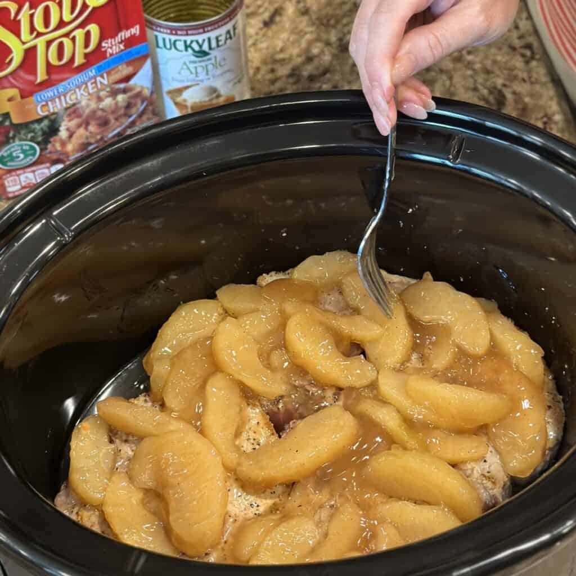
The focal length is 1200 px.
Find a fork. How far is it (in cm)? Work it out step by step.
Location: (369, 242)
Edges: (382, 310), (394, 126)
Apparent span = sqrt((394 - 382)**2 + (310 - 126)**2) = 184 px
Physical span ~ 12.5 cm
Depth = focal length * physical span / apparent span = 1200 * 12.5 / 184 = 81.5 cm
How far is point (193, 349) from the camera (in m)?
0.808
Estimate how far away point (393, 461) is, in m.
0.720
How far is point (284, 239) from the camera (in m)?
0.864
